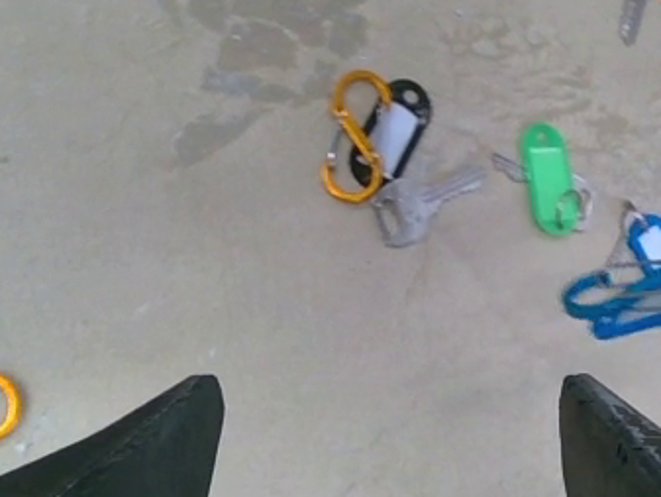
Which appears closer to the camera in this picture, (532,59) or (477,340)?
(477,340)

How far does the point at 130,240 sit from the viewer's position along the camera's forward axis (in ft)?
0.870

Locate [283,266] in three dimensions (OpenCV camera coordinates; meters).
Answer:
(-0.016, 0.006, 0.280)

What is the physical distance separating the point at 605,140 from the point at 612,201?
0.028 m

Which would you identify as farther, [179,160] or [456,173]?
[456,173]

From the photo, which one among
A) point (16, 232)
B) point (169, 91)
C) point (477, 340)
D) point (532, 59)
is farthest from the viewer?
point (532, 59)

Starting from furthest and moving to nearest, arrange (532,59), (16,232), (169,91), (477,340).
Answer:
(532,59) → (477,340) → (169,91) → (16,232)

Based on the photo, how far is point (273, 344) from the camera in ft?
0.903

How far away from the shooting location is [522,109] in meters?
0.321

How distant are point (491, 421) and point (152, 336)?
0.133 meters

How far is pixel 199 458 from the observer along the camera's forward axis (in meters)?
0.135

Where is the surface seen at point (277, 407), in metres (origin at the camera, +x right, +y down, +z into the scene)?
(-0.018, 0.056, 0.273)

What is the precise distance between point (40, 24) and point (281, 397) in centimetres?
14.8

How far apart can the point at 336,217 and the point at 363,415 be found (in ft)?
0.243

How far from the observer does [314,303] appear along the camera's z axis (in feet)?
0.924

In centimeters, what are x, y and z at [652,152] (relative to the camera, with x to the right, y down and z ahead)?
(14.9, -4.5, 34.0)

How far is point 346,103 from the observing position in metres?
0.295

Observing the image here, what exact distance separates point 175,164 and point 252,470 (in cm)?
10.9

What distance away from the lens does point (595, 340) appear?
0.317 meters

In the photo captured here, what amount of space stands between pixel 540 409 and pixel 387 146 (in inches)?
4.87

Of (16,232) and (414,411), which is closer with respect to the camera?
(16,232)

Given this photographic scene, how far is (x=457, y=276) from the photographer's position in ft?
0.987

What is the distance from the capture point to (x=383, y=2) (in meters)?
0.306
